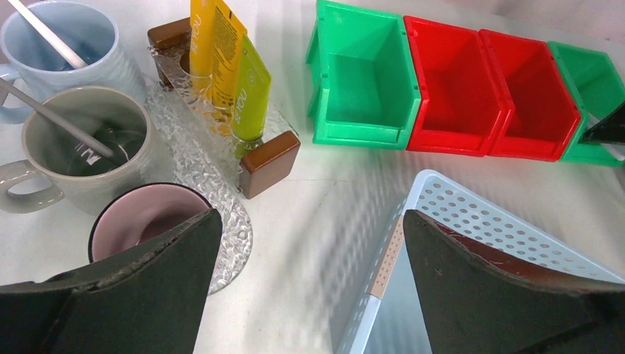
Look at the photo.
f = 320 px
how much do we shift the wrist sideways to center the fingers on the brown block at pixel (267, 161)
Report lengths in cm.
Roughly 4.1 centimeters to the left for the brown block at pixel (267, 161).
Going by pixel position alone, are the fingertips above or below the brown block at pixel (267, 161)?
In the photo, the fingertips are below the brown block at pixel (267, 161).
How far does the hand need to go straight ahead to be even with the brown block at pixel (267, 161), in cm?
Estimated 11.9 centimeters.
